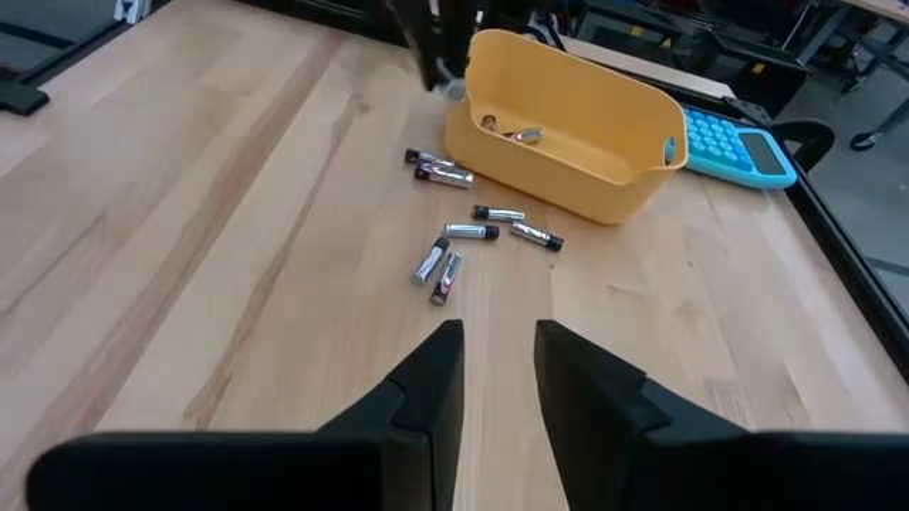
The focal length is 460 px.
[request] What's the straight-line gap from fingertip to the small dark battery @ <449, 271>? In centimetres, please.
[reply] 21.4
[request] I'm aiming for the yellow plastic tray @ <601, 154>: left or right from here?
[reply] right
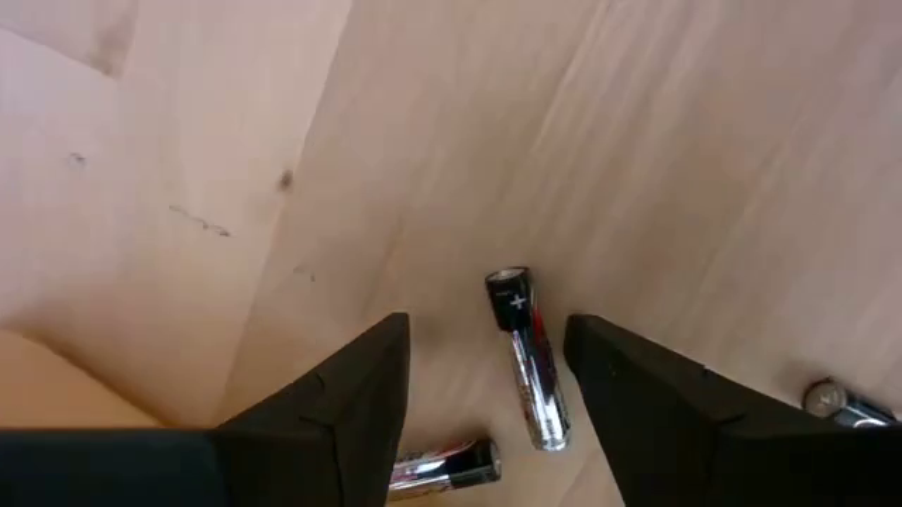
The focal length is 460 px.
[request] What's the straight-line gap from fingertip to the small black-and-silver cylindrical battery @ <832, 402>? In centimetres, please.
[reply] 7.4
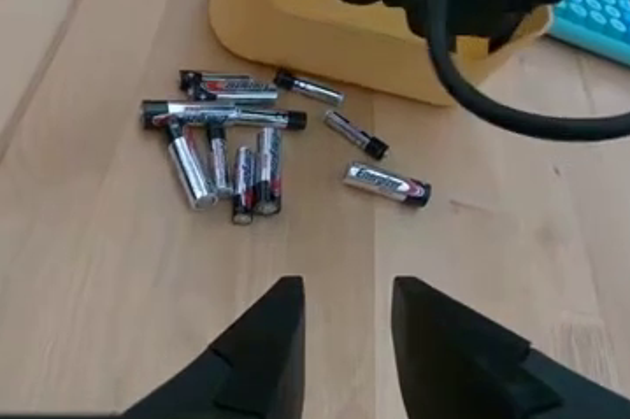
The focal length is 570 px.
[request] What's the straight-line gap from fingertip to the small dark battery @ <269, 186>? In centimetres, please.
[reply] 18.4
